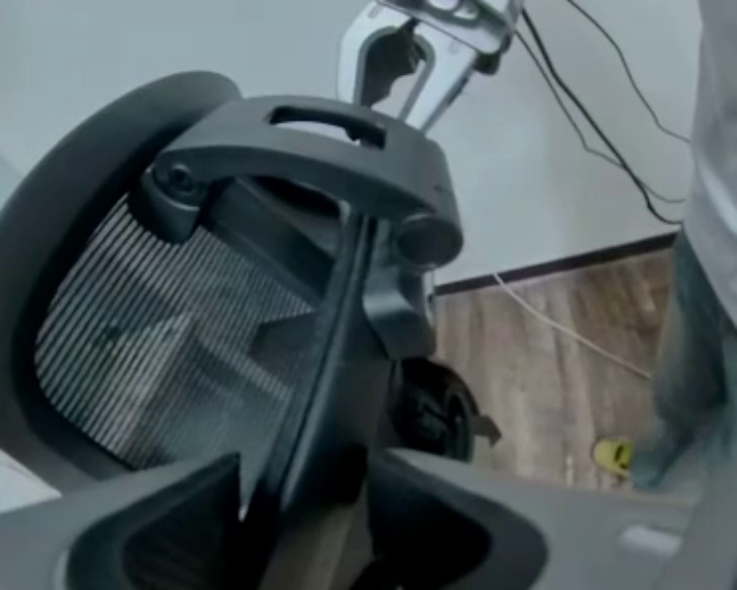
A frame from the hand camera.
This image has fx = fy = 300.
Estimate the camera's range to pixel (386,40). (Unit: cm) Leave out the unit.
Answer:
19.7
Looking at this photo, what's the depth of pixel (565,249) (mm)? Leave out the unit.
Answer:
1142
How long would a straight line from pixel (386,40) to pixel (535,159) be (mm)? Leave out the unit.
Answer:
917
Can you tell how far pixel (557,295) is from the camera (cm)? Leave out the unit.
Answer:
113.8
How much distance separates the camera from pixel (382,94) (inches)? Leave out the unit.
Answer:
9.8
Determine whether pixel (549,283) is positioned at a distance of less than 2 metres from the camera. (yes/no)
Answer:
Yes.
